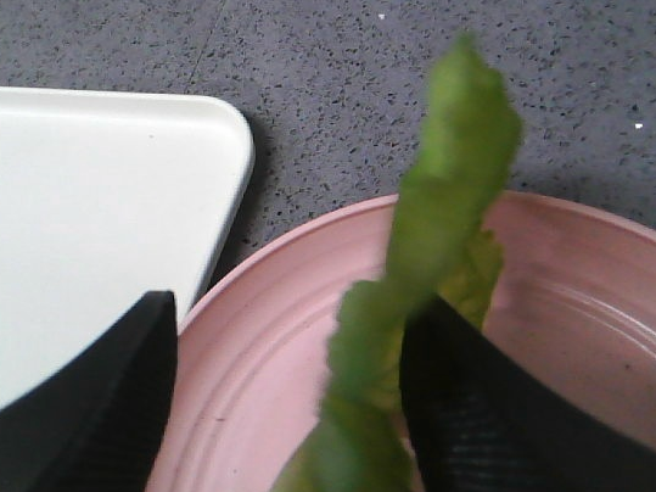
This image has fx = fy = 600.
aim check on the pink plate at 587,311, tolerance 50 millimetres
no
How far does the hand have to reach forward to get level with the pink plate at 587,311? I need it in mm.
45 millimetres
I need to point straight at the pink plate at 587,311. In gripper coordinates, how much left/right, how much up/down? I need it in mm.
83 millimetres right and 24 millimetres down
